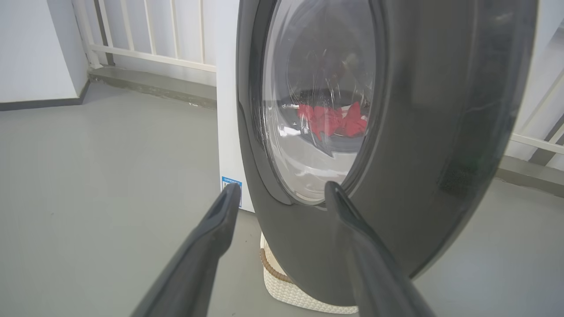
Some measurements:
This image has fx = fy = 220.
Q1. Does the white railing @ <151, 40> sit beyond the 100 in mark from the camera?
A1. no

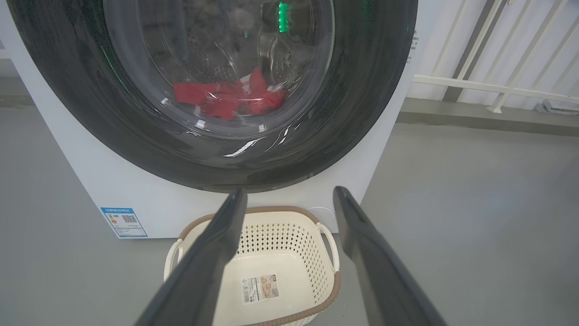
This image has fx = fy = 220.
Q2. Does the white railing @ <498, 85> sit beyond the 20 in mark from the camera?
A2. yes

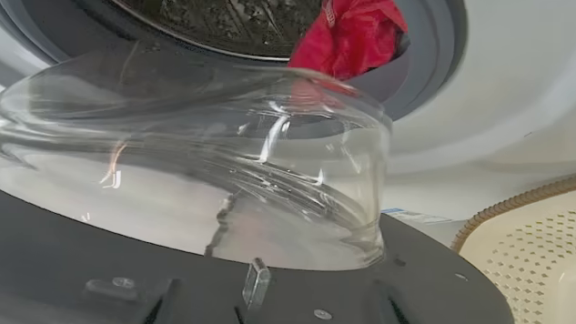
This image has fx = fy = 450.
Q3. Does point <524, 123> sit beyond the 8.8 in mark from the camera?
A3. yes

